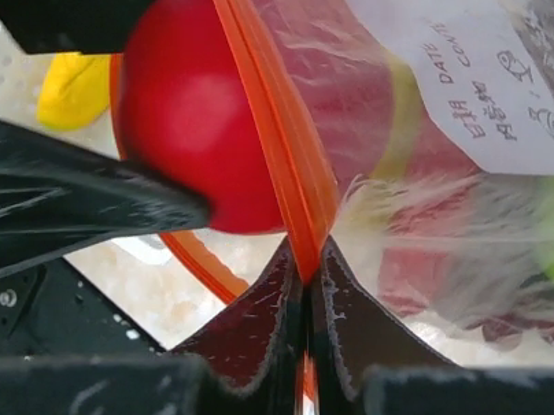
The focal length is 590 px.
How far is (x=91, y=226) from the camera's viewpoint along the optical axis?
0.160m

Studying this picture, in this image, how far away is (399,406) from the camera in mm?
33

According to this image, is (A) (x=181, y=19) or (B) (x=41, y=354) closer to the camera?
(A) (x=181, y=19)

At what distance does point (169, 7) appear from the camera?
153 mm

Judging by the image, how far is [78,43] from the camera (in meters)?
0.199

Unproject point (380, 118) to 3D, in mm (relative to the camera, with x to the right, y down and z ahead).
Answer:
(27, -23, 153)

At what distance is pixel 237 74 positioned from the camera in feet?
0.459

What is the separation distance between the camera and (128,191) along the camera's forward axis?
0.479ft

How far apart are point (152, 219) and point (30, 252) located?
3.6 centimetres

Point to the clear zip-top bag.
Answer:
(512, 104)

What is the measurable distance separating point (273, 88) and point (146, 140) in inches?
1.64

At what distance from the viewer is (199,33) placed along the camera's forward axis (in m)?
0.144

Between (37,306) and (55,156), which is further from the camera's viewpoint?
(37,306)

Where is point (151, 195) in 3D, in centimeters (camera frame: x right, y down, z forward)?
(-3.0, -0.3, 14.8)

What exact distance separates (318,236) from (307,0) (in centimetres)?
6.7

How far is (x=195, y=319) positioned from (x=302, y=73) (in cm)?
31.3

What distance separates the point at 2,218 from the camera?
157mm
